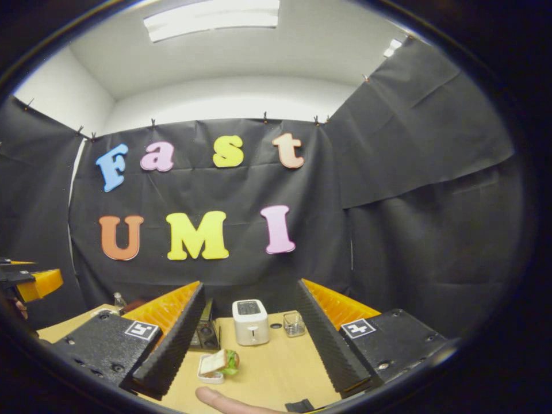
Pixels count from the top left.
How far does pixel [142, 86] lie from the point of view of this shot, in centimeters? Pixel [142, 86] sits about 131.9cm away.
How far is it from pixel [217, 140] over to pixel [158, 121], in centimeters? Roughly 52.3cm.
What's the z-distance of pixel [96, 236] from the camera, in centimeters? Roughly 67.3cm from the viewpoint.
Tell me how far it is between pixel [339, 141] and pixel [96, 236]. Give it in centimeters. Around 167.7cm.
distance camera pixel [339, 141]
Give it in centimeters. Pixel [339, 141] sits about 113.8cm away.
